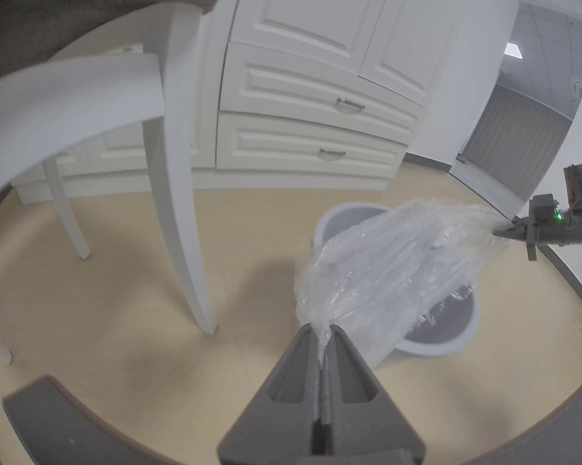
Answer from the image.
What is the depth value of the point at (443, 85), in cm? 105.6
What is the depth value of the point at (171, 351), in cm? 29.0
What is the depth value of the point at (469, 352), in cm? 33.9
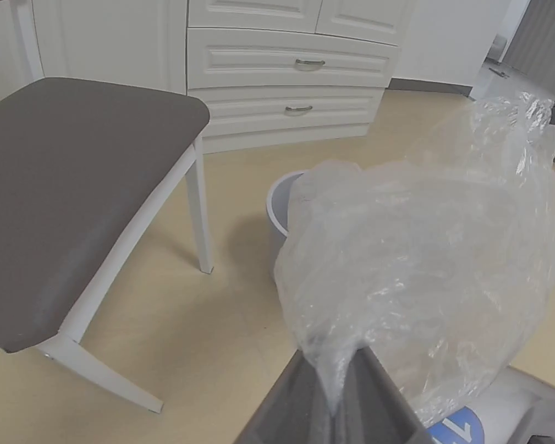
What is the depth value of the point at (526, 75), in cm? 405.7
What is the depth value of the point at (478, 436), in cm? 27.4
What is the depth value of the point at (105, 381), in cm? 31.0
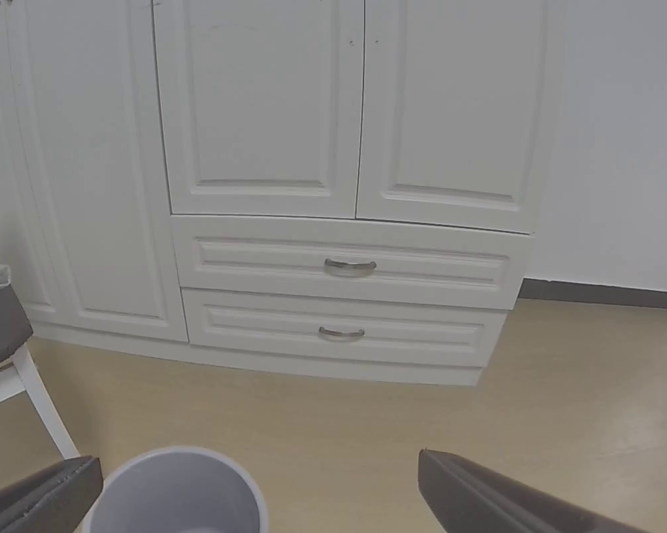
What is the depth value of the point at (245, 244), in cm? 73.0
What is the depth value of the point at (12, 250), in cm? 72.8
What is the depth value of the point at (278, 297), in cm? 79.5
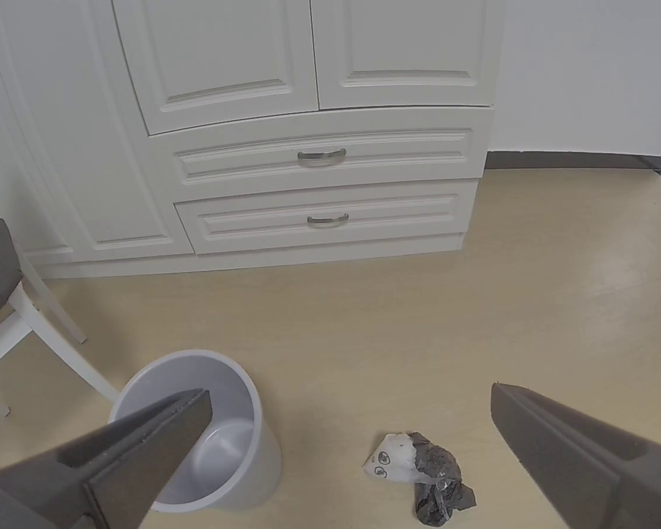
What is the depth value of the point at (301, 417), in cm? 58.6
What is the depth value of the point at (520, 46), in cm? 88.8
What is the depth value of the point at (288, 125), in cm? 60.9
